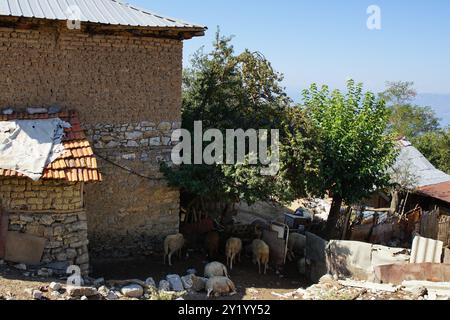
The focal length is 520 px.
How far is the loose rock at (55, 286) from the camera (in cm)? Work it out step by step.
Endpoints: (48, 286), (62, 286)
Real size ≈ 23.2 cm
Size in the image = 62 − 48 = 14 px
Depth = focal length × real size ÷ size in the image = 520 × 23.2 ÷ 14 = 861.7 cm
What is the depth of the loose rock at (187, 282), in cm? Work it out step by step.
Endpoints: (187, 274), (187, 289)
Real size ≈ 30.5 cm
Size in the image = 289 − 274 = 15 px
Depth = focal length × real size ÷ size in the image = 520 × 30.5 ÷ 15 = 1057.3 cm
